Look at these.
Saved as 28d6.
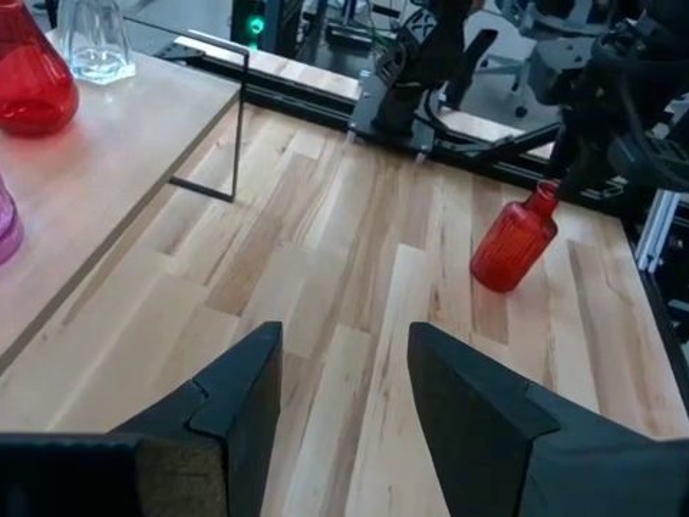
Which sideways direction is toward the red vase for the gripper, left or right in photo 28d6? Right
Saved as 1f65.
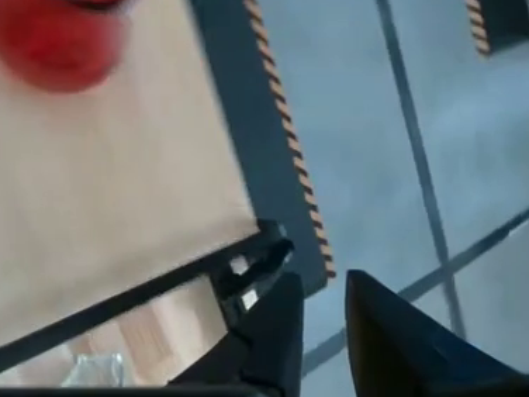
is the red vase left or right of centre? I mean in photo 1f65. Left
